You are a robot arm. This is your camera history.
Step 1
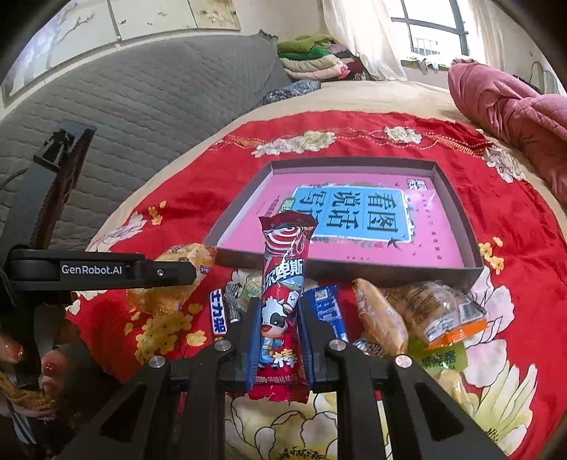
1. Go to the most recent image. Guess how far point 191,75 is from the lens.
68.0 cm
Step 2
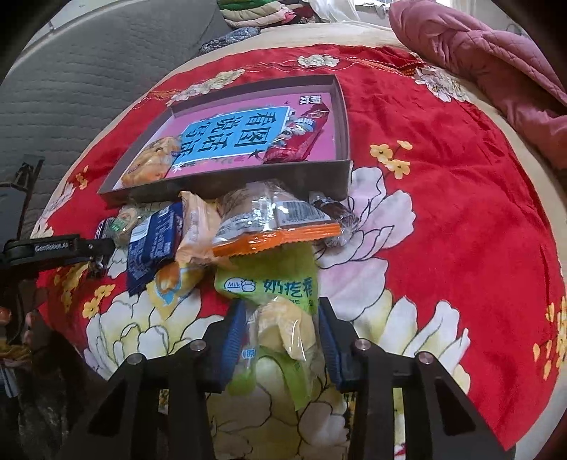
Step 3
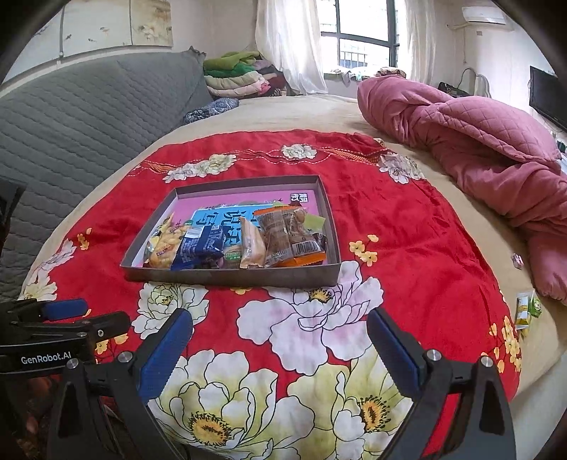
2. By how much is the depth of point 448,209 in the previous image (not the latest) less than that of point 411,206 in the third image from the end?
11.9 cm
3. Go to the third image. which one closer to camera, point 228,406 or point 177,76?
point 228,406
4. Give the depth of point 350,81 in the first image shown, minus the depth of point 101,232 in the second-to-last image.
111.1 cm
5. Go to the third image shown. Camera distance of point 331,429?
13.6 cm
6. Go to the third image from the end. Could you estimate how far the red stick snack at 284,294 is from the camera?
11.2 cm
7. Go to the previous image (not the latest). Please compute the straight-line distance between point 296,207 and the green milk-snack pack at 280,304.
5.0 cm
